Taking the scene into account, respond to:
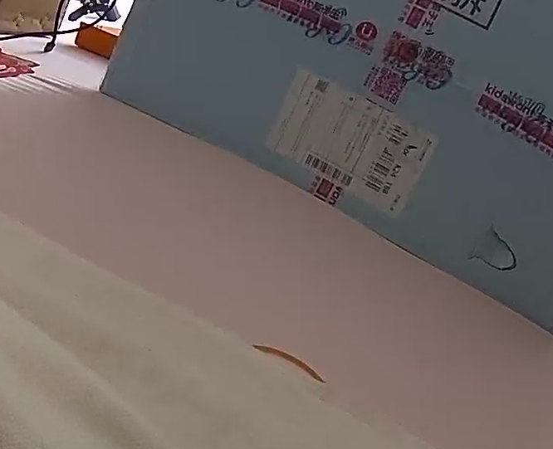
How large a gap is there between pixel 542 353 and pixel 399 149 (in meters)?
0.192

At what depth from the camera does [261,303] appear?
29.6 cm

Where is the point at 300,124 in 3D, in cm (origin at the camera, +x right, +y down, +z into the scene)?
(2.0, -8.4, 51.3)

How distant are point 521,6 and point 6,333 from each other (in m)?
0.431

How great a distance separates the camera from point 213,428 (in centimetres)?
17.1

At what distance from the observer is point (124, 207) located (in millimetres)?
335

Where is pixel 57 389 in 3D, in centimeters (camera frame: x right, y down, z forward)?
(-6.0, 4.4, 15.8)

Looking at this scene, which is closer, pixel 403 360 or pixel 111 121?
pixel 403 360

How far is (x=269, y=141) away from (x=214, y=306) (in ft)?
0.896

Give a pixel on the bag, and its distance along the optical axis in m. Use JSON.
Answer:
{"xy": [93, 379], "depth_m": 0.162}

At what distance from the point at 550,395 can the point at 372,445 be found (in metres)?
0.213

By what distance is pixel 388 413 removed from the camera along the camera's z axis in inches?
9.89

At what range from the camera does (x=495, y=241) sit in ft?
1.545

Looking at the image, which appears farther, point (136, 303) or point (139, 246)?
point (139, 246)

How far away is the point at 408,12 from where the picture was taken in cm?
47.0

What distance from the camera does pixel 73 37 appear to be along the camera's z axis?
32.18 inches

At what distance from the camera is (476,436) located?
0.265m

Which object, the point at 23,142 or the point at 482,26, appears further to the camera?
the point at 482,26
